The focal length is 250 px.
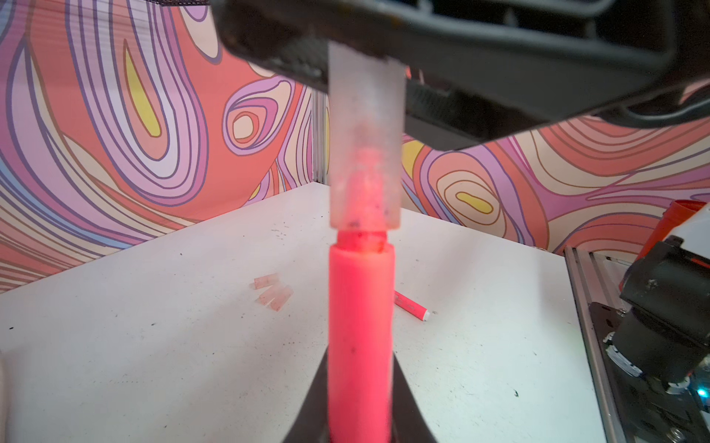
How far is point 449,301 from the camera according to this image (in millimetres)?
391

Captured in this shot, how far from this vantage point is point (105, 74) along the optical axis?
414 millimetres

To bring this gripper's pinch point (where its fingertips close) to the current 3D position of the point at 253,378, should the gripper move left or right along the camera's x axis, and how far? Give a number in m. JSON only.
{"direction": "left", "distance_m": 0.112}

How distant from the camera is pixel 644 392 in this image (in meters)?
0.272

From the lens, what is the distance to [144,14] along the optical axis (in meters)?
0.437

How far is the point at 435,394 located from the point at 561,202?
1.664ft

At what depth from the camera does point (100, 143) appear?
428 millimetres

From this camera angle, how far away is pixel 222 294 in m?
0.372

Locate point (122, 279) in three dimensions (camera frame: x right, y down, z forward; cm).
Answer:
(-36.6, 9.1, 38.6)

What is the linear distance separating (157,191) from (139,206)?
0.042m

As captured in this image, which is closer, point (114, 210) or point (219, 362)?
point (219, 362)

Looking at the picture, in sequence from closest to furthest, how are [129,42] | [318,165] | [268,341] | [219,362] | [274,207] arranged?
1. [219,362]
2. [268,341]
3. [129,42]
4. [274,207]
5. [318,165]

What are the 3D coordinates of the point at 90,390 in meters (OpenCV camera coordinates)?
(-0.268, 0.162, 0.248)

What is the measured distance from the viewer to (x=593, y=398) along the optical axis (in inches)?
10.76

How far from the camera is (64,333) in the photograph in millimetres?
300

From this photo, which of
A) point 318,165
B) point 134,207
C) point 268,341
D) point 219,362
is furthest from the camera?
point 318,165

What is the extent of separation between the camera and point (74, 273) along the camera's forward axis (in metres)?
0.393

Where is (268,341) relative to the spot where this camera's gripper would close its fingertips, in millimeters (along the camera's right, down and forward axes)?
(-110, 93, 214)

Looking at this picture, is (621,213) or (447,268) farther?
(621,213)

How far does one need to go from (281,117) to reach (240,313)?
0.556 metres

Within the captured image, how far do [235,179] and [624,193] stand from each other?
0.864 meters

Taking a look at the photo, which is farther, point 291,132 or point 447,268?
point 291,132

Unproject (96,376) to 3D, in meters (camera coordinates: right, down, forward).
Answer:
(-0.273, 0.156, 0.260)

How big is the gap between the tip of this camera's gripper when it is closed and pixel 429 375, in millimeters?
238

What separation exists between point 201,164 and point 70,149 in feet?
0.655

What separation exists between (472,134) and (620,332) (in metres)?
0.389

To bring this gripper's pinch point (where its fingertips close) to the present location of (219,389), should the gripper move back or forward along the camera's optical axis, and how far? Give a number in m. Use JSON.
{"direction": "forward", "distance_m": 0.163}
